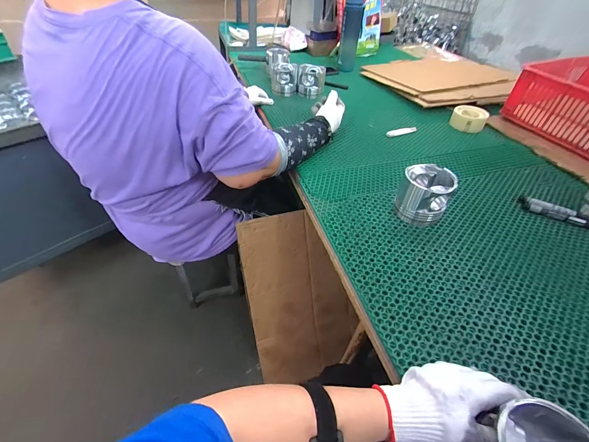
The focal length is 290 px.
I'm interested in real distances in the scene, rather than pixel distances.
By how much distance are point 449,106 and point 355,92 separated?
0.318 metres

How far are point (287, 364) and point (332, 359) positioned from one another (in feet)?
0.557

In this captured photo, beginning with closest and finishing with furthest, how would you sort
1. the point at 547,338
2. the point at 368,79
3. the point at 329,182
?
1. the point at 547,338
2. the point at 329,182
3. the point at 368,79

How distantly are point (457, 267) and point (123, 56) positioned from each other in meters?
0.671

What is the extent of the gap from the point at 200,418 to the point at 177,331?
3.492 feet

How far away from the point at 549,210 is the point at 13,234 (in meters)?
1.520

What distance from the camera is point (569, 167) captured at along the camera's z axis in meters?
0.674

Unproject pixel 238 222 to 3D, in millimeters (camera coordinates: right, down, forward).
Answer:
(-157, 5, 801)

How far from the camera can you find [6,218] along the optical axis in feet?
3.074

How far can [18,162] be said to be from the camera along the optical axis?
87.3 centimetres

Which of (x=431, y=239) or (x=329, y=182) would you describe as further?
(x=329, y=182)

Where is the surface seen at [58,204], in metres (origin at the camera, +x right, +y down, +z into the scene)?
(-0.842, -0.060, 1.018)

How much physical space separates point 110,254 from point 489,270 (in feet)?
4.560

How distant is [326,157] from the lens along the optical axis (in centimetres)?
71.9

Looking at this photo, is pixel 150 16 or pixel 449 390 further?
pixel 150 16

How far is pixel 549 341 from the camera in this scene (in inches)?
15.92

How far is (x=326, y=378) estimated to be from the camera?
2.181 feet

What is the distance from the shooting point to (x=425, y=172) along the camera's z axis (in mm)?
558

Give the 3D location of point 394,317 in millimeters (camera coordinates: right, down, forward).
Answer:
(150, 144, 427)

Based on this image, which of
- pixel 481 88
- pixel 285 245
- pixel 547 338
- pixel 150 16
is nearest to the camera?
pixel 547 338

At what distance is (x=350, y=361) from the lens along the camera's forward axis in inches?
29.34

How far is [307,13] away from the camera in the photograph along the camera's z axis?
153.6 cm

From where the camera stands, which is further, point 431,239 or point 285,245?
point 285,245
